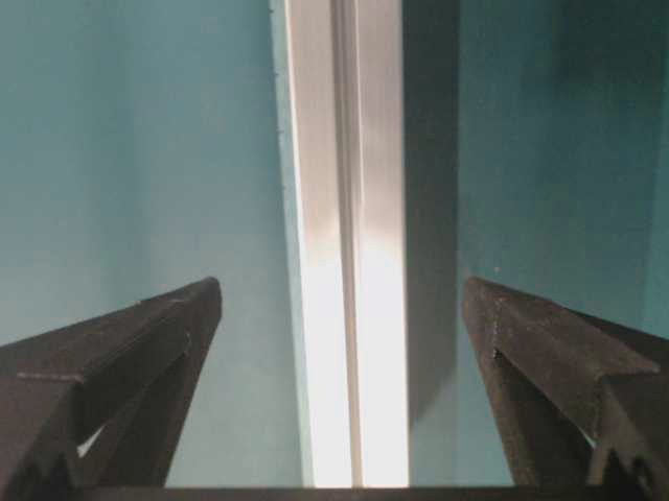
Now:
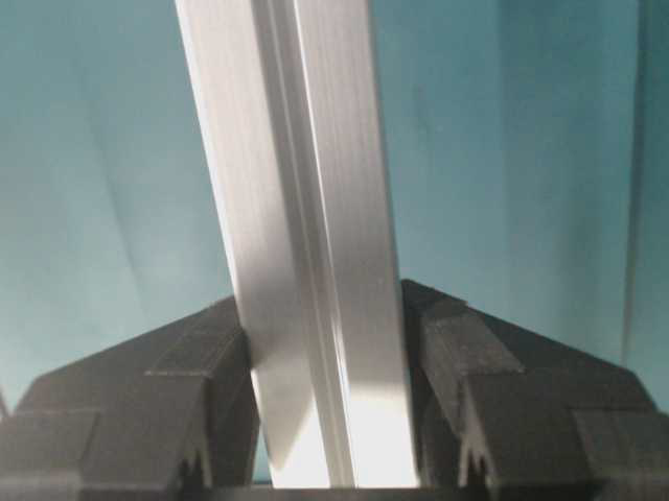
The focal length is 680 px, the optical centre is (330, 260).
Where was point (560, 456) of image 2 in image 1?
on the gripper
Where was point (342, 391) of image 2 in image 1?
out of view
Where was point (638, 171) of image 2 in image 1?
out of view
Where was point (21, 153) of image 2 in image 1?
out of view
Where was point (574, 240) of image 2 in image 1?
out of view
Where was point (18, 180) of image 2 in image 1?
out of view
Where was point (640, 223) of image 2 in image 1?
out of view
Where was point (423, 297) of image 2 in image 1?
on the gripper
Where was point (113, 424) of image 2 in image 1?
on the gripper
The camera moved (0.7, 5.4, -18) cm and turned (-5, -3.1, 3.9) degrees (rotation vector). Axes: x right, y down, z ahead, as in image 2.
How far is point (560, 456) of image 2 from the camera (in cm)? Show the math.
Match in image 1: it moves with the camera, so can't triangulate
Depth by eye ≈ 7.7 cm
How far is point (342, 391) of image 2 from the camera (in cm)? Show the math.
Match in image 1: out of view, so can't triangulate
Depth by eye ≈ 12.6 cm
